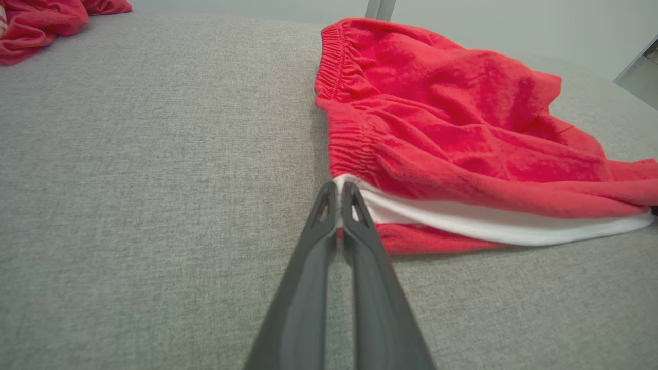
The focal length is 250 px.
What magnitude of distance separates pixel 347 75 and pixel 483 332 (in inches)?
6.98

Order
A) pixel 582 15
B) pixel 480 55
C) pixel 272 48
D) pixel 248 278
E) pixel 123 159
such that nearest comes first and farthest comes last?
pixel 248 278, pixel 123 159, pixel 480 55, pixel 272 48, pixel 582 15

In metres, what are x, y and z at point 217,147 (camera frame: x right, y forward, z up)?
(-0.067, 0.151, 0.018)

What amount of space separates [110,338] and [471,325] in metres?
0.154

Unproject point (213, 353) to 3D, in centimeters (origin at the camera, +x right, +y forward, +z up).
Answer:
(-4.5, 9.4, -6.9)

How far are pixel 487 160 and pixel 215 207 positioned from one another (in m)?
0.153

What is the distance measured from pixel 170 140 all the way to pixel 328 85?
0.108m

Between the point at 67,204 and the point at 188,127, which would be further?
the point at 188,127

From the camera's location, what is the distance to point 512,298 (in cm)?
12.7

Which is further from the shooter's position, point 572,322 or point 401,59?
point 401,59

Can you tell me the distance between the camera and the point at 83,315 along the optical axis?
9.2 centimetres

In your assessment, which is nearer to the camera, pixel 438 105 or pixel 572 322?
pixel 572 322

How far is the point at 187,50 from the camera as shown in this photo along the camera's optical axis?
0.218 m

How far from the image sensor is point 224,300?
0.105 metres

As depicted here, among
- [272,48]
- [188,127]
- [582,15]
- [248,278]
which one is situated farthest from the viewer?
[582,15]

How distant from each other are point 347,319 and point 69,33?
0.328 metres

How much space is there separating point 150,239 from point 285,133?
0.095 meters

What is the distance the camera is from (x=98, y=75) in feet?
0.585

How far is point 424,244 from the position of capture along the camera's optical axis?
124 millimetres

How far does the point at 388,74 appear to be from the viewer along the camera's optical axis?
0.194 metres

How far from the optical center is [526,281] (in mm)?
134

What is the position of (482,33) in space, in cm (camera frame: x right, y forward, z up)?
(44.0, 69.1, 40.8)

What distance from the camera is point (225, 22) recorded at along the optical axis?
0.919ft
